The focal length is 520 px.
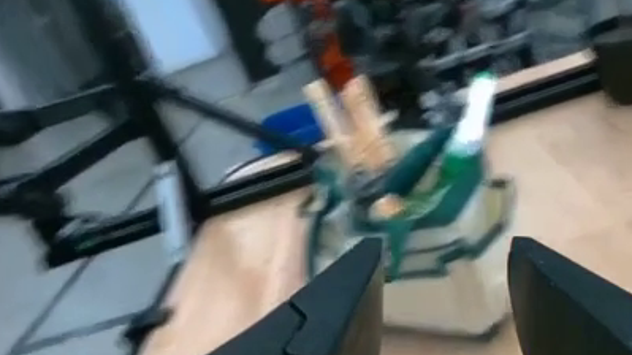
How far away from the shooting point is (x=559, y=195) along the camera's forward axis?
0.53m

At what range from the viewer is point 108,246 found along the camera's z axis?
88.7 centimetres

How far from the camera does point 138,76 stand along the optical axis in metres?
0.75

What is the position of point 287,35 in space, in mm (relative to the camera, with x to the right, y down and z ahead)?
(-141, -758, 2780)

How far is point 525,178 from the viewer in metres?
0.59

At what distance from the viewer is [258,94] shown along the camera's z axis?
15.663 feet

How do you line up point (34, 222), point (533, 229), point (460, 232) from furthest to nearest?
point (34, 222) → point (533, 229) → point (460, 232)

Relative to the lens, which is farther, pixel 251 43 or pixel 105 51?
pixel 251 43

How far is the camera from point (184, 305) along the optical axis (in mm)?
648

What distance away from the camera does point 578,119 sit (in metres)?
0.66

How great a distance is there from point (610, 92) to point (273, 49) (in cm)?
237.5

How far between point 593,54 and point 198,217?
62.9 cm

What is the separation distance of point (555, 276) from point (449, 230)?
273 mm

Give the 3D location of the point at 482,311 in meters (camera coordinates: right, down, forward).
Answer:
(0.126, 0.101, 0.375)

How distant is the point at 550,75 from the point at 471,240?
548mm

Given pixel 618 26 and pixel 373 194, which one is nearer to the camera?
pixel 373 194

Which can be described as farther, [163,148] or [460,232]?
[163,148]

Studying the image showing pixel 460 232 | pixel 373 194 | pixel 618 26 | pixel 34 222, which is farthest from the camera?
pixel 34 222

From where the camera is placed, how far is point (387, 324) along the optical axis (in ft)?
1.46

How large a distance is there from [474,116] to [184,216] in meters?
0.57

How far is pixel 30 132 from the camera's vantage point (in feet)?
2.80

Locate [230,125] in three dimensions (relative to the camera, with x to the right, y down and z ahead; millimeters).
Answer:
(-120, -75, 773)

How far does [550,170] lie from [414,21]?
0.24 meters
